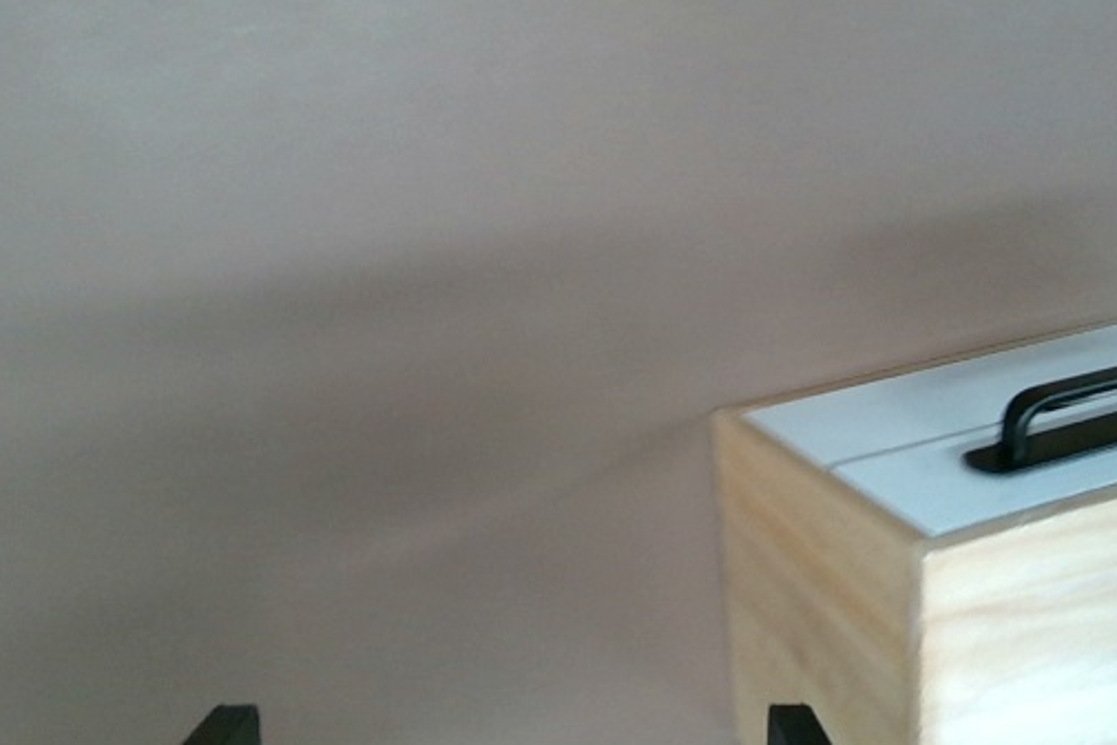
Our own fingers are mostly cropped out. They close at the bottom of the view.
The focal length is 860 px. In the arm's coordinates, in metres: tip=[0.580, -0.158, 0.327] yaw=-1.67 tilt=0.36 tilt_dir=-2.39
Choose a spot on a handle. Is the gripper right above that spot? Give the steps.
Handle: pixel (1018, 452)
Going straight down, the gripper lands at: (383, 329)
Gap right in the picture ≈ 0.283 m
Gap up in the picture ≈ -0.048 m
Picture right, in the arm's axes = (cos(yaw), sin(yaw)) = (cos(-1.67), sin(-1.67)) = (-0.099, -0.995)
Picture up, in the arm's axes = (-sin(yaw), cos(yaw)) = (0.995, -0.099)
Move = gap right · picture right + gap up · picture up = 0.283 · (-0.099, -0.995) + (-0.048) · (0.995, -0.099) = (-0.076, -0.277) m
New position = tip + move = (0.580, -0.158) + (-0.076, -0.277) = (0.504, -0.435) m
Distance to move = √((-0.076)² + (-0.277)²) = 0.287 m
Lined up (within 0.02 m)? 0.287 ≥ 0.02, so no
